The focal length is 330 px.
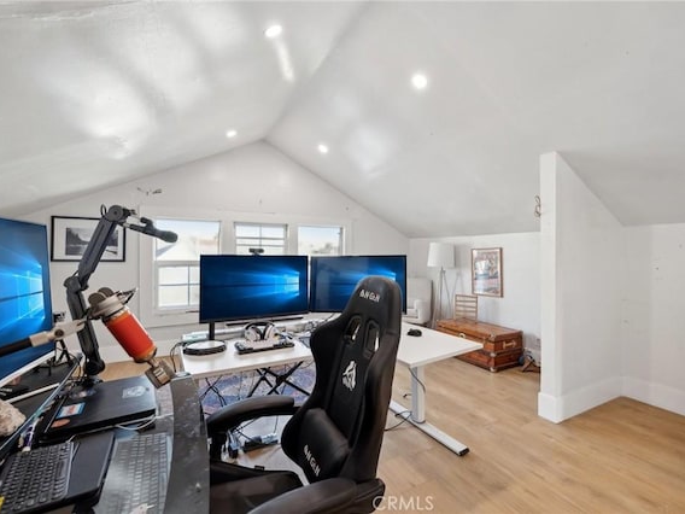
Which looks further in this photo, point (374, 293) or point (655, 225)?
point (655, 225)

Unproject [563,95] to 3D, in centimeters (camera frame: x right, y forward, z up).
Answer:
(146, 210, 106)

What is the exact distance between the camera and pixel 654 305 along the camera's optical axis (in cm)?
271

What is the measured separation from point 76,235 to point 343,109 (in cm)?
330

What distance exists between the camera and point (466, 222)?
4316 mm

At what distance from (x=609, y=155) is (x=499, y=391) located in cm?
220

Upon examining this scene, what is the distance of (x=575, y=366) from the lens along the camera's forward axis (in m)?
2.58

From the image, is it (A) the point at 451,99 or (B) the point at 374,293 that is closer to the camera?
(B) the point at 374,293

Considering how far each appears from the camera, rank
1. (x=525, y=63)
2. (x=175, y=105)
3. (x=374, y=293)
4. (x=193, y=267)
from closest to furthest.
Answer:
(x=374, y=293) → (x=525, y=63) → (x=175, y=105) → (x=193, y=267)

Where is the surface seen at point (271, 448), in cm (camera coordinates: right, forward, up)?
(-47, 225, -128)

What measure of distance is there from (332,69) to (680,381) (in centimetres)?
388

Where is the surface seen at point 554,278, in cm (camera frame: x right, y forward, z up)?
(164, 246, -16)

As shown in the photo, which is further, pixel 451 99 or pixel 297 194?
pixel 297 194

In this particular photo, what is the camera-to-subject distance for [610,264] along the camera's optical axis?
111 inches

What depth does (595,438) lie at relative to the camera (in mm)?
2238

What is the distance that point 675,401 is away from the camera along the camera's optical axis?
2.54 m

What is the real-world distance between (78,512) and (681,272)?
151 inches

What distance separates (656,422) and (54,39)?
426 cm

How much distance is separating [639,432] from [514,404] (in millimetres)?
834

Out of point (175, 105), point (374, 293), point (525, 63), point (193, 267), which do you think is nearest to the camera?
point (374, 293)

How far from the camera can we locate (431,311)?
5186 mm

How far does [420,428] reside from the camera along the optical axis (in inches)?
94.8

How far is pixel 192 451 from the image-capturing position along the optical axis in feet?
3.15
